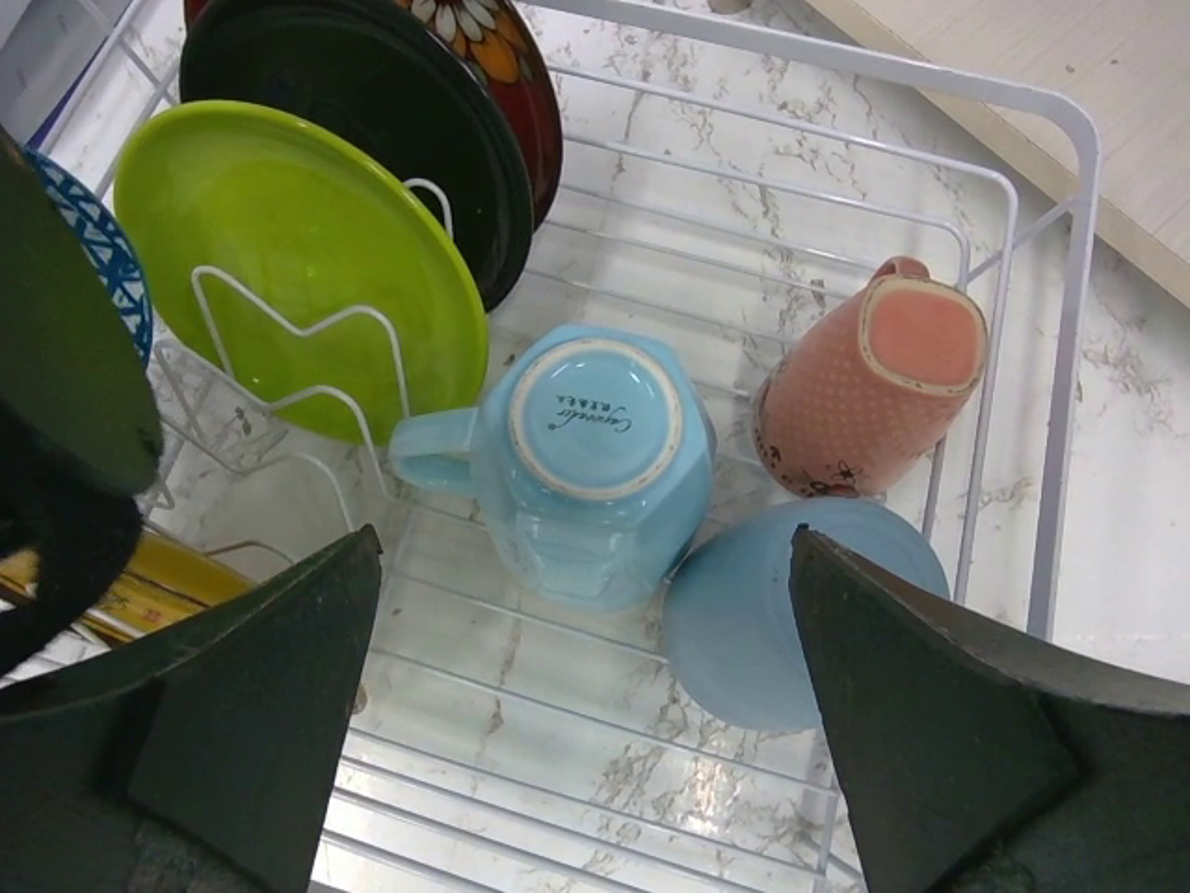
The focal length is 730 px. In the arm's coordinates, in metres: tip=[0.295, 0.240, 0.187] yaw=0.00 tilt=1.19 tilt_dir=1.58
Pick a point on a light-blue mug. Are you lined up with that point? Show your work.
Light-blue mug: pixel (584, 456)
Where the gripper would land if it went straight down: (592, 597)
Offset right in the picture ~ -0.001 m
Offset up in the picture ~ 0.033 m
Picture right, in the arm's axes = (cos(yaw), sin(yaw)) = (cos(0.00), sin(0.00)) = (1.000, 0.000)
Picture up, in the arm's axes = (-sin(yaw), cos(yaw)) = (0.000, 1.000)
Move = offset right * picture right + offset up * picture up = -0.001 * (1.000, 0.000) + 0.033 * (0.000, 1.000) = (-0.001, 0.033) m
Goal = tip + move = (0.295, 0.240) + (-0.001, 0.033) = (0.294, 0.273) m
Distance to move = sqrt((-0.001)**2 + 0.033**2) = 0.033 m
Lined up (within 0.02 m)? 0.033 >= 0.02, so no
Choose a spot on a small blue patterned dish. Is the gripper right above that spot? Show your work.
Small blue patterned dish: pixel (93, 224)
Where the gripper would land if it went straight down: (592, 597)
Offset right in the picture ~ -0.162 m
Offset up in the picture ~ 0.120 m
Picture right, in the arm's axes = (cos(yaw), sin(yaw)) = (cos(0.00), sin(0.00)) = (1.000, 0.000)
Picture up, in the arm's axes = (-sin(yaw), cos(yaw)) = (0.000, 1.000)
Move = offset right * picture right + offset up * picture up = -0.162 * (1.000, 0.000) + 0.120 * (0.000, 1.000) = (-0.162, 0.120) m
Goal = tip + move = (0.295, 0.240) + (-0.162, 0.120) = (0.133, 0.360) m
Distance to move = sqrt((-0.162)**2 + 0.120**2) = 0.202 m
Lined up (within 0.02 m)? 0.202 >= 0.02, so no
